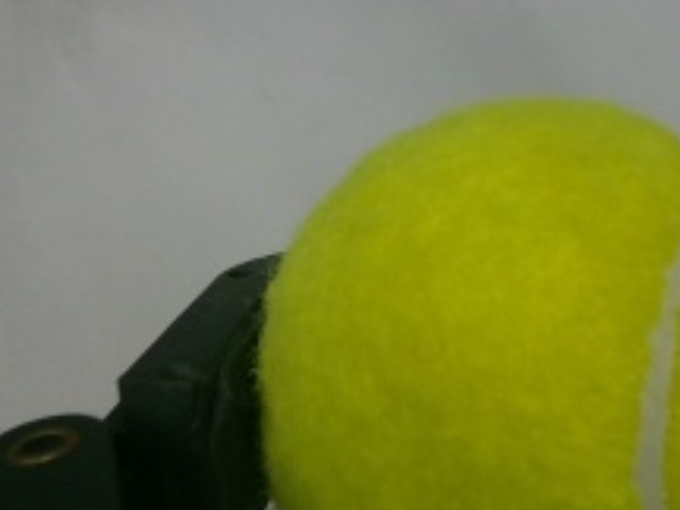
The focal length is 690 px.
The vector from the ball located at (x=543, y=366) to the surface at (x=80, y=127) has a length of 209 mm.
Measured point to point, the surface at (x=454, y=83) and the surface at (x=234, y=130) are 73 mm apart.
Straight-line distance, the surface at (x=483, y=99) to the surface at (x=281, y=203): 74 mm.
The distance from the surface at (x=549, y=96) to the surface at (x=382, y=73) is 56 mm.
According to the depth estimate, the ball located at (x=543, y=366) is 53 mm from the camera.
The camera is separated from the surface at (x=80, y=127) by 233 mm.
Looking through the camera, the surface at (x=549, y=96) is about 220 mm away.
